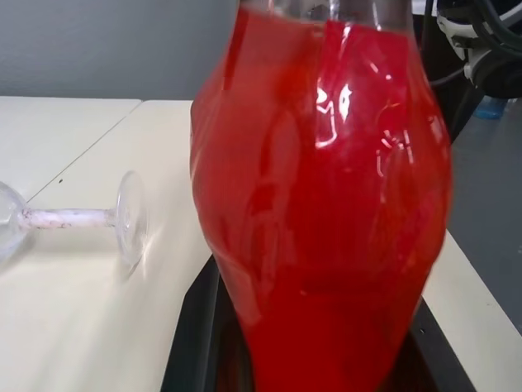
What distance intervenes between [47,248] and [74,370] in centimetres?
11.5

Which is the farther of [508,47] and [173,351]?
[508,47]

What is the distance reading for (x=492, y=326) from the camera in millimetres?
205

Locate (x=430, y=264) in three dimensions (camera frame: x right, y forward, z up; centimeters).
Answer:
(3.3, 6.2, -1.3)

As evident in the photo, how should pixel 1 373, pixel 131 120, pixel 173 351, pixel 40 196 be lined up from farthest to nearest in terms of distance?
pixel 131 120 → pixel 40 196 → pixel 1 373 → pixel 173 351

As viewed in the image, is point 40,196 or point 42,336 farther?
point 40,196

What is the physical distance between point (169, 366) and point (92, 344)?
17.5cm

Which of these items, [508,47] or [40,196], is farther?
[40,196]

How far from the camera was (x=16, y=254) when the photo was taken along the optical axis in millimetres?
249

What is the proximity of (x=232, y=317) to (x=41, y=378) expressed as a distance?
18.0 centimetres

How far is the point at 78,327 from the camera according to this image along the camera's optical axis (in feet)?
0.663

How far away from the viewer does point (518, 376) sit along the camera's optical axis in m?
0.180

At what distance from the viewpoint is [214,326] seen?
6.0 cm

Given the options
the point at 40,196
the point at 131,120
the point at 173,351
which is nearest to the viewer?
the point at 173,351

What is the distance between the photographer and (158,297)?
8.73 inches

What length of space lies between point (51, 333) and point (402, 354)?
21.7 centimetres

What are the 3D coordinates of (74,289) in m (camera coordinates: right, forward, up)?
(-0.132, 0.226, -0.066)

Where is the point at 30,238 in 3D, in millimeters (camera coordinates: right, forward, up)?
(-191, 264, -35)

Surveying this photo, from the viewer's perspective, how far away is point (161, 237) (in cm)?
27.2

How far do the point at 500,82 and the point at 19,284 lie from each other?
0.380 metres

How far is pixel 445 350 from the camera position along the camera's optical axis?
0.059m

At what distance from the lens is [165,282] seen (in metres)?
0.232

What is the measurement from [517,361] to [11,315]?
316 millimetres
